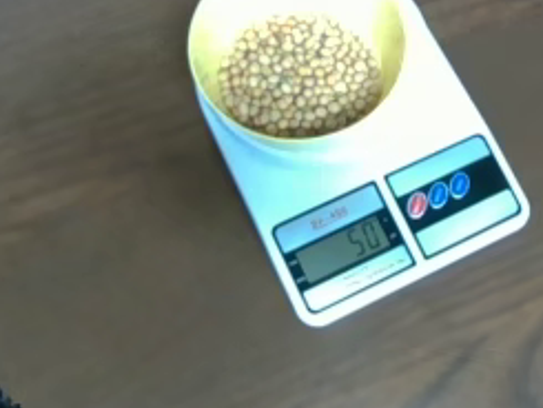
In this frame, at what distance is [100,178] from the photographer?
1.503 ft

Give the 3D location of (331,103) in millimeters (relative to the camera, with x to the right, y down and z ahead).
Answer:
(35, -57, 408)

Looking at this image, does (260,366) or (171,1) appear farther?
(171,1)

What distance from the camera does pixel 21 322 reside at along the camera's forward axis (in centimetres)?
43.3

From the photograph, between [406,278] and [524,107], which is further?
[524,107]

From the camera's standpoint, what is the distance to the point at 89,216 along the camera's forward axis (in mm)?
451

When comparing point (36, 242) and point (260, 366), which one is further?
point (36, 242)

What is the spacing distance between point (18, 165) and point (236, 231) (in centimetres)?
14.1

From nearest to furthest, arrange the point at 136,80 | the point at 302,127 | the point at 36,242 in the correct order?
the point at 302,127 < the point at 36,242 < the point at 136,80

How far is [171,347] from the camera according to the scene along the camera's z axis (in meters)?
0.421

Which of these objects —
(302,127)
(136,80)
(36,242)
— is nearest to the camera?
(302,127)

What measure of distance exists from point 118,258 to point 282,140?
0.133m

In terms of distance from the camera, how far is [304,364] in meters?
0.412

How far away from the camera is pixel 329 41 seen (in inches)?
16.64

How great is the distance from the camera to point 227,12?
411mm

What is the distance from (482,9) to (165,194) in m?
0.245

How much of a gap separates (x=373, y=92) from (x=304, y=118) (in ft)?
0.143

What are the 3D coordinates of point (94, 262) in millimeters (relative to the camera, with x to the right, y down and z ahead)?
(-102, 34, 441)

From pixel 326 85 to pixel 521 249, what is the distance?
15.3 cm

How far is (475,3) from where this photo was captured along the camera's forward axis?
0.480m

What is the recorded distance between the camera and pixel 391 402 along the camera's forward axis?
40.1 centimetres

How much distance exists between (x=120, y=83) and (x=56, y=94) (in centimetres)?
4.1

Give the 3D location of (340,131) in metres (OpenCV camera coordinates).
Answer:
(0.036, -0.037, 0.366)
